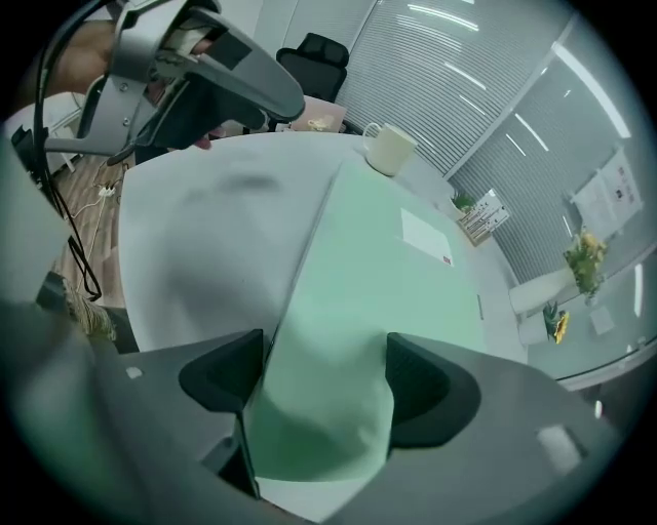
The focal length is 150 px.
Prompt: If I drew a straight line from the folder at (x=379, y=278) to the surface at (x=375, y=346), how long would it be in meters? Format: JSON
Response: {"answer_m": 0.051}

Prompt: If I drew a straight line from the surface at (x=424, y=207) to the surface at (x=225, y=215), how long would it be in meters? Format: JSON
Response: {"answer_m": 0.266}

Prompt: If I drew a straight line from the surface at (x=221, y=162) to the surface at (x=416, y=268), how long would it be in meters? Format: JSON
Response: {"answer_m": 0.278}

